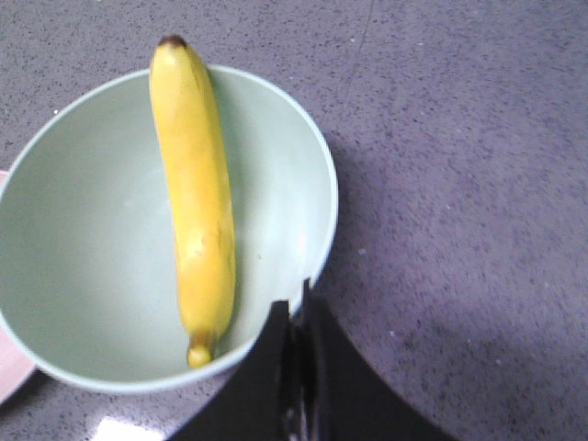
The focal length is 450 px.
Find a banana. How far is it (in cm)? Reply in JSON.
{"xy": [186, 118], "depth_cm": 27.2}
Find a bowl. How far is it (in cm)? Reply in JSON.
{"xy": [88, 307], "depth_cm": 28.3}
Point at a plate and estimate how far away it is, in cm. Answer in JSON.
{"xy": [16, 367], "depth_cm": 31.1}
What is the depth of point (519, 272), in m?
0.308
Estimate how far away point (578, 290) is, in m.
0.299
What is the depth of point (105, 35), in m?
0.442
